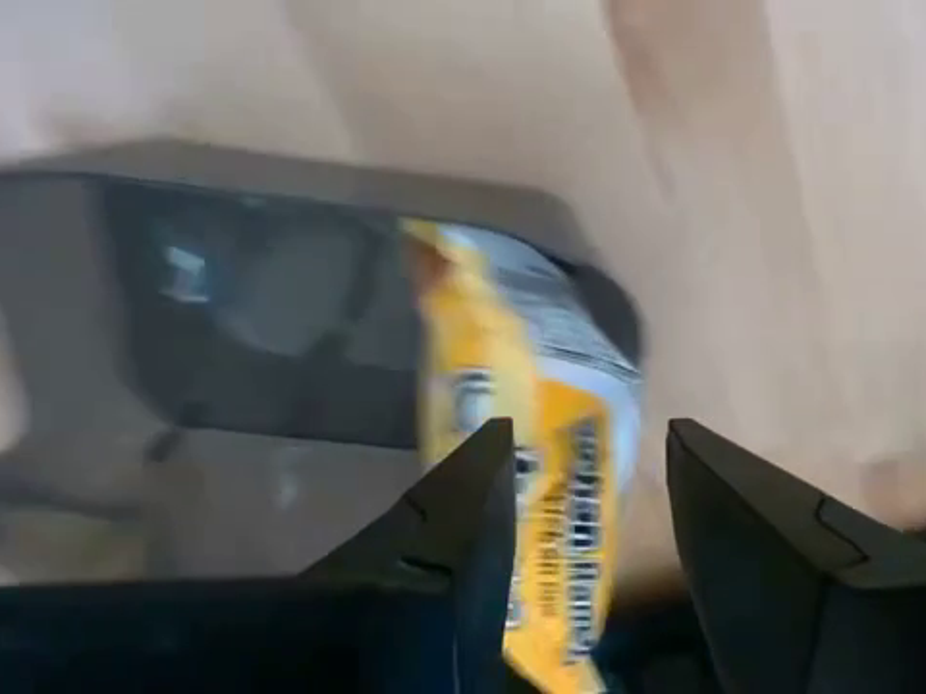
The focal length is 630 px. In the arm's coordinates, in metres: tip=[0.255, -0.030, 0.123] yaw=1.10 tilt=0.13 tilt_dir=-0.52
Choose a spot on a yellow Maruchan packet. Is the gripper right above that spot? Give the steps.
Yellow Maruchan packet: at (543, 434)
Spot straight below the gripper: (584, 323)
Error right in the image ≈ -0.009 m
Error up in the image ≈ -0.022 m
Image right, in the arm's axes = (cos(yaw), sin(yaw)) = (cos(1.10), sin(1.10)) = (0.454, 0.891)
Image up, in the arm's axes = (-sin(yaw), cos(yaw)) = (-0.891, 0.454)
Move = error right * image right + error up * image up = -0.009 * (0.454, 0.891) + (-0.022) * (-0.891, 0.454) = (0.016, -0.018) m
Target = tip + move = (0.255, -0.030) + (0.016, -0.018) = (0.271, -0.048) m
Length of the move = sqrt(0.016^2 + (-0.018)^2) = 0.024 m
Lined up (within 0.02 m)? 0.024 >= 0.02, so no
